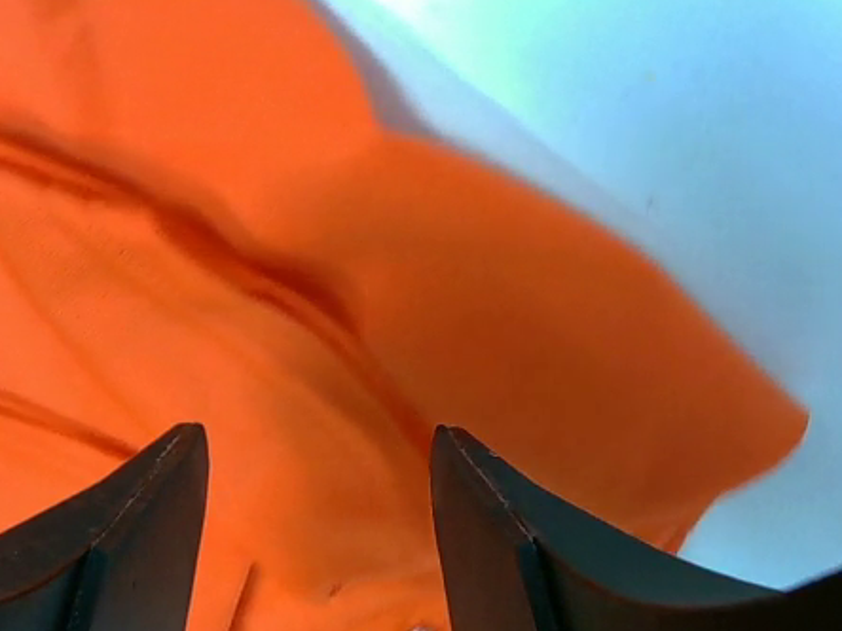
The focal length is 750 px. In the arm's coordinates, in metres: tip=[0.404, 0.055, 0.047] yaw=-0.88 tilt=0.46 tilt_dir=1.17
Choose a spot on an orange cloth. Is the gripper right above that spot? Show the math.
Orange cloth: at (67, 196)
Going straight down, the gripper lands at: (347, 366)
Offset right in the picture ≈ -0.063 m
Offset up in the picture ≈ 0.039 m
Picture right, in the arm's axes = (cos(yaw), sin(yaw)) = (cos(-0.88), sin(-0.88)) = (0.637, -0.771)
Picture up, in the arm's axes = (-sin(yaw), cos(yaw)) = (0.771, 0.637)
Move = offset right · picture right + offset up · picture up = -0.063 · (0.637, -0.771) + 0.039 · (0.771, 0.637) = (-0.010, 0.073) m
Goal = tip + move = (0.404, 0.055) + (-0.010, 0.073) = (0.394, 0.128) m
Length of the move = √((-0.010)² + 0.073²) = 0.074 m
Lined up (within 0.02 m)? 0.074 ≥ 0.02, so no
